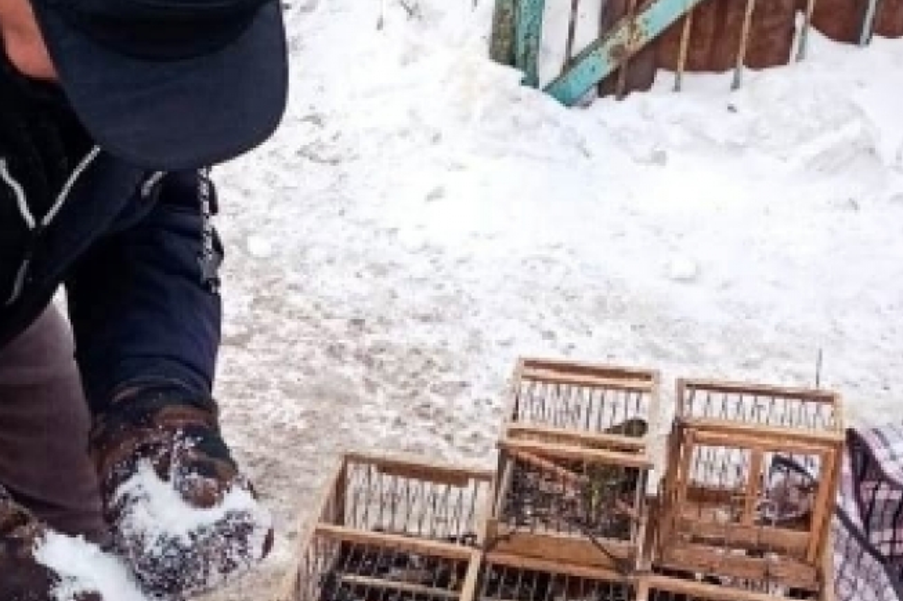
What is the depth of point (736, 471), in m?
2.293
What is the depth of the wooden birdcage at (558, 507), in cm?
229.3
